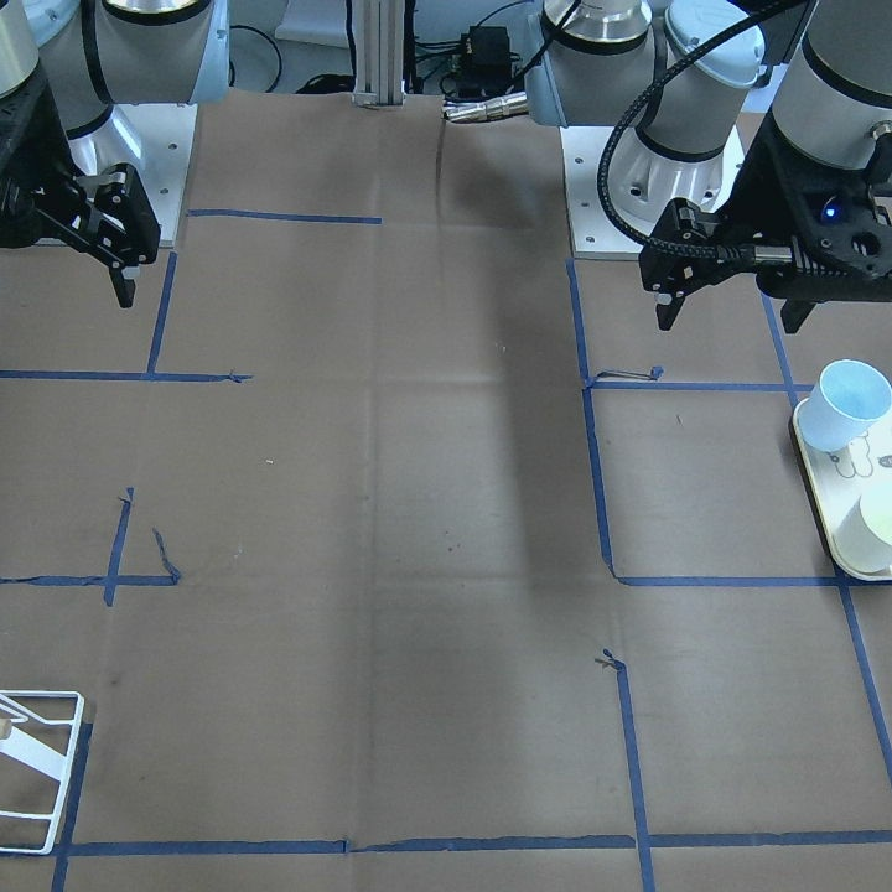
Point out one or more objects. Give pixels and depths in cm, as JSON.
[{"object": "aluminium frame post", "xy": [379, 24], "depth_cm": 108.7}]
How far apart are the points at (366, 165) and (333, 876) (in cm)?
84.8
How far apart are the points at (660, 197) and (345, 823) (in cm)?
80.0
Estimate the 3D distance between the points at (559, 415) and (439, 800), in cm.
42.3
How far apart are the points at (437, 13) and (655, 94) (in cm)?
164.0
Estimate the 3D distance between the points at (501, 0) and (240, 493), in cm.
201.8
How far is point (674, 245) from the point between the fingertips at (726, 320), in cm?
10.9
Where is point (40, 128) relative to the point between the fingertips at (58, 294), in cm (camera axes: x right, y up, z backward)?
4.7, 6.6, 13.0
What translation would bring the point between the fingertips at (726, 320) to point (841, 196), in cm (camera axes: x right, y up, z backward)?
1.1, 4.3, 15.4
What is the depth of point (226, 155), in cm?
114.4
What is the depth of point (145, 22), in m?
0.886
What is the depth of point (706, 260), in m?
0.557
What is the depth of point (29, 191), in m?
0.484
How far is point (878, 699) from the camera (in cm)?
82.3
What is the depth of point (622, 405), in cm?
97.6
